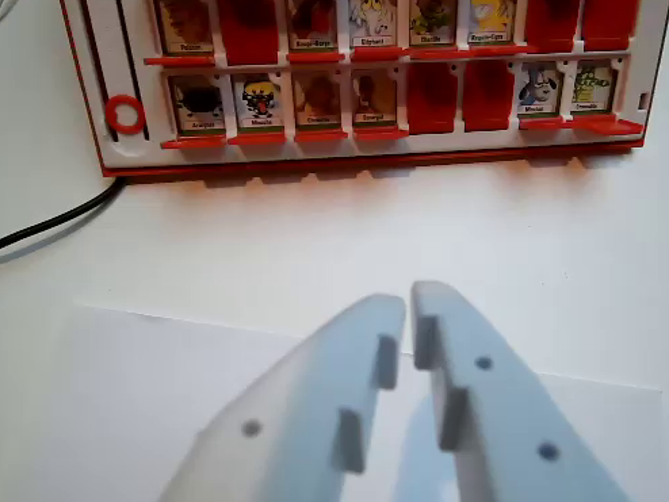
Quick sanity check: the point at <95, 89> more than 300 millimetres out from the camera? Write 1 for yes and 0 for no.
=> 0
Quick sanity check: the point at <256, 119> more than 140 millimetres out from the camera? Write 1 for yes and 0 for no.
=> 1
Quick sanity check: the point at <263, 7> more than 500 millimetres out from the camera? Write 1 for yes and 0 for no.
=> 0
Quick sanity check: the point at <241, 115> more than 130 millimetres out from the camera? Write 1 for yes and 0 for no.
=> 1
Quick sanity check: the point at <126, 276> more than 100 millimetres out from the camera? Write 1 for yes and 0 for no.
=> 1
